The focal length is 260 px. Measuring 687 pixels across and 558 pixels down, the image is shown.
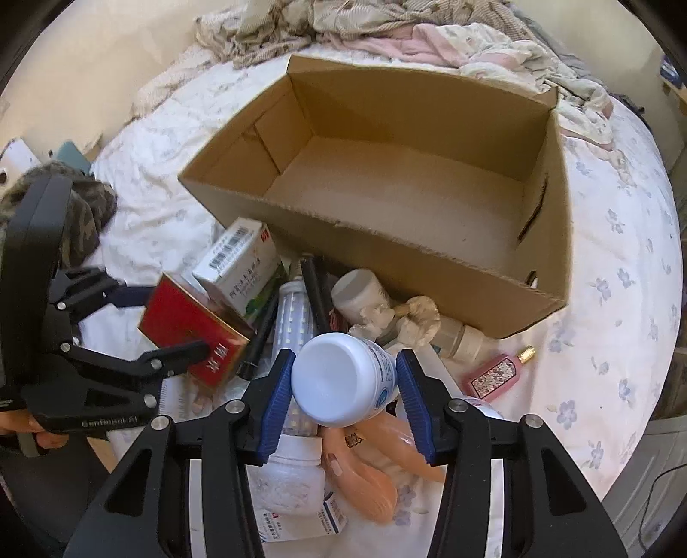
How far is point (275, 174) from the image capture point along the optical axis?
283mm

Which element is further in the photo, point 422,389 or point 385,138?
point 385,138

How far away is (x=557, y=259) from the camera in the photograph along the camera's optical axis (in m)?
0.109

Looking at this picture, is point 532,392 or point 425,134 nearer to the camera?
point 532,392

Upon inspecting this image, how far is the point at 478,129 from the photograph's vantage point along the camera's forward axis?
0.197 metres

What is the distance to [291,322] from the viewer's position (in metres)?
0.160

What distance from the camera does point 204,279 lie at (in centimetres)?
15.7

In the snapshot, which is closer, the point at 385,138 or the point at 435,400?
the point at 435,400

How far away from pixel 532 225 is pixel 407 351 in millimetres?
156

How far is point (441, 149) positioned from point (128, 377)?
1.111 feet

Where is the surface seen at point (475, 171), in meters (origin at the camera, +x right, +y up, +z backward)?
(0.139, 0.125, -0.237)

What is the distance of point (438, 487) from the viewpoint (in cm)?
14.0

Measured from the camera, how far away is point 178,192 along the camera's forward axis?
0.321 metres

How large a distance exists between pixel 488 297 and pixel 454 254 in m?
0.094

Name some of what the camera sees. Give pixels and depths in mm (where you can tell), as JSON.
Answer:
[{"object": "bed", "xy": [623, 301]}, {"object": "empty cardboard box", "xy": [412, 202], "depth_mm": 238}, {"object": "white bottle", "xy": [339, 378], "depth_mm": 103}]

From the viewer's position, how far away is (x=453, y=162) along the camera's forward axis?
9.71 inches

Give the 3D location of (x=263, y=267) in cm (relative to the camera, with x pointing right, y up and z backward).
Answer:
(-5.8, 1.6, -18.6)

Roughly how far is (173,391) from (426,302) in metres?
0.214
